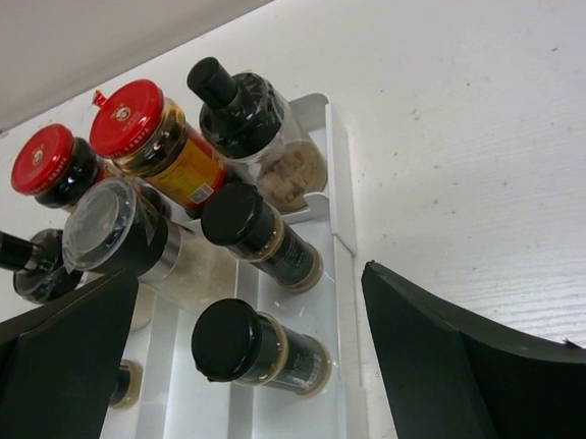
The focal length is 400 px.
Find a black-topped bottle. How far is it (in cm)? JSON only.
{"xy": [247, 121], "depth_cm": 26.0}
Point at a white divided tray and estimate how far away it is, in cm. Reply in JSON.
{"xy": [185, 420], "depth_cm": 30.9}
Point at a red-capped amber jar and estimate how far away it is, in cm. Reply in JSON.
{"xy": [141, 129], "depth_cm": 27.0}
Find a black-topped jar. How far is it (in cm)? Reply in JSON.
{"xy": [237, 221], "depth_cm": 22.7}
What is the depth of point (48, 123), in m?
0.670
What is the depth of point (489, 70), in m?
0.315
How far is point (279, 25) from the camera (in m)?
0.472
